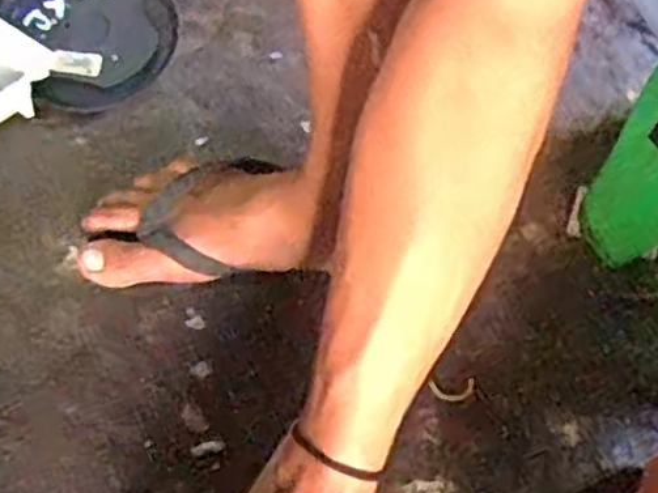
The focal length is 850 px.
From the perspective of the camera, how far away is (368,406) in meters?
0.407

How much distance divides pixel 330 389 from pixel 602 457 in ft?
0.745

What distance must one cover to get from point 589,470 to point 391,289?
0.230 m

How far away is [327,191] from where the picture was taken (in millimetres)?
524

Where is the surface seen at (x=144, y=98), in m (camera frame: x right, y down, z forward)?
(-0.150, -0.120, 0.676)

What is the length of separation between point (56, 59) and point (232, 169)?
7.39 inches

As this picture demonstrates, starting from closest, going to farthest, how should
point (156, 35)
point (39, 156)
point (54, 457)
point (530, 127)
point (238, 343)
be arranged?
point (530, 127) < point (54, 457) < point (238, 343) < point (39, 156) < point (156, 35)

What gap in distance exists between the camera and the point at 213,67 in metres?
0.712

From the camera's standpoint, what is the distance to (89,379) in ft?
1.770

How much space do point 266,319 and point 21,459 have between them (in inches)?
6.89

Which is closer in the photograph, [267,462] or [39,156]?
[267,462]

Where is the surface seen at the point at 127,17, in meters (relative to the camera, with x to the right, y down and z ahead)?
(-0.172, -0.195, 0.705)

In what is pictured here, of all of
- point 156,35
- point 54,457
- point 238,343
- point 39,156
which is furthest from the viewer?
point 156,35

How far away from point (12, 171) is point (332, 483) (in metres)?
0.358

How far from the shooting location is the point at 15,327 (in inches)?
21.85

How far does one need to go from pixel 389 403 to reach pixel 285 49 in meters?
0.416

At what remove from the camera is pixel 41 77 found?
0.642m

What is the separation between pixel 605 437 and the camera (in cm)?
55.8

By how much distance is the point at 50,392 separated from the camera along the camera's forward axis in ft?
1.739

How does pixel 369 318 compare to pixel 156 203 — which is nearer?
pixel 369 318

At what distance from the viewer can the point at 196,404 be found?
1.767 ft

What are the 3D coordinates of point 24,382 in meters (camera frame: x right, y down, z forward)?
(-0.193, 0.086, 0.530)

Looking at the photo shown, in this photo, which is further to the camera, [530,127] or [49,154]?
[49,154]
